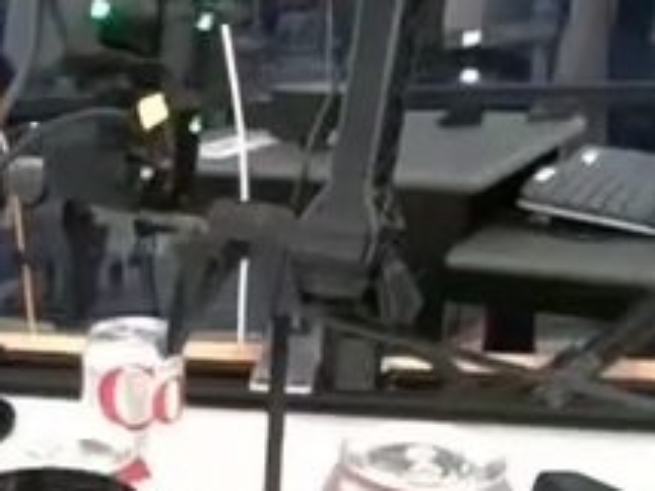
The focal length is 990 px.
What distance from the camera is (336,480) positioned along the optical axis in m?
0.342

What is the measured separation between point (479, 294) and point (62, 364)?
1.517 feet

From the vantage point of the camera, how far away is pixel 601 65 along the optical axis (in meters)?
3.677

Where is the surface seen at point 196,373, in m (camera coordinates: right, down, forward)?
(-0.115, 0.113, 0.862)

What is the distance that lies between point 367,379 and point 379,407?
1.01 inches

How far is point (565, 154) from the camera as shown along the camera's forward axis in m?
1.409

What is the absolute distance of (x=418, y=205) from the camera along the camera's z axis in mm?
1124

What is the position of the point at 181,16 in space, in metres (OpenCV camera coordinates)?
(-0.081, -0.124, 0.549)

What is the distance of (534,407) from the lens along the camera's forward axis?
80.7 centimetres

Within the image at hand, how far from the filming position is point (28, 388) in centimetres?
81.1

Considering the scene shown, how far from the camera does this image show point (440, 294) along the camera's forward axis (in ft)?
3.685

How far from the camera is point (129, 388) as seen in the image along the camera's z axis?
51.9 cm

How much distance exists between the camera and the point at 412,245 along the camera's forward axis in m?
1.132

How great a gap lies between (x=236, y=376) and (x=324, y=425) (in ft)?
0.378

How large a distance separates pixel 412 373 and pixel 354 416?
77 millimetres

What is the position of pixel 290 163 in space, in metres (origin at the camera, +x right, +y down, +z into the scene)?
(-0.048, -0.096, 1.207)

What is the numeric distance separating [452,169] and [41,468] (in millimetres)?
979
